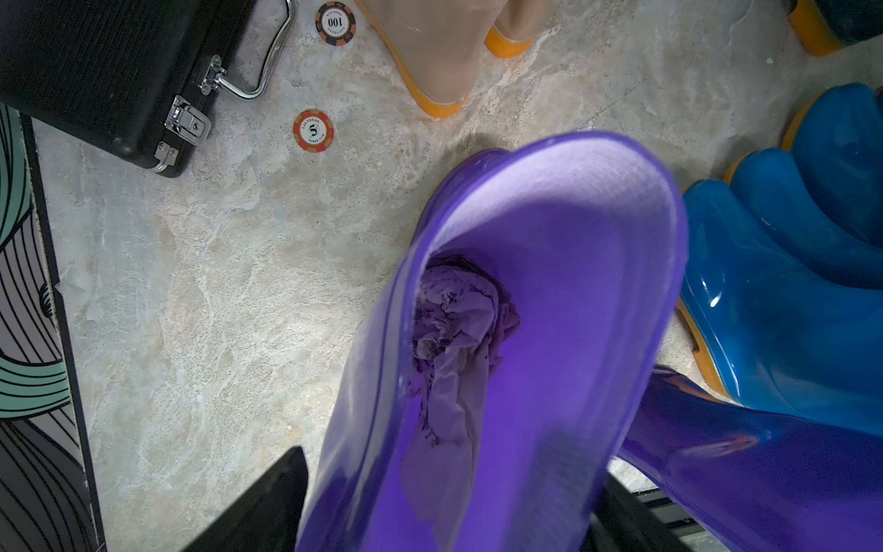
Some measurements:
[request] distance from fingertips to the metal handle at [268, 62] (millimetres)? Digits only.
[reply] 372
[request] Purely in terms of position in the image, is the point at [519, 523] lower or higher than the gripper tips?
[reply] lower
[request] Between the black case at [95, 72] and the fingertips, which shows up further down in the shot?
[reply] the fingertips
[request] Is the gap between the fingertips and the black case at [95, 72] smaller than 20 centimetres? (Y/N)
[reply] N
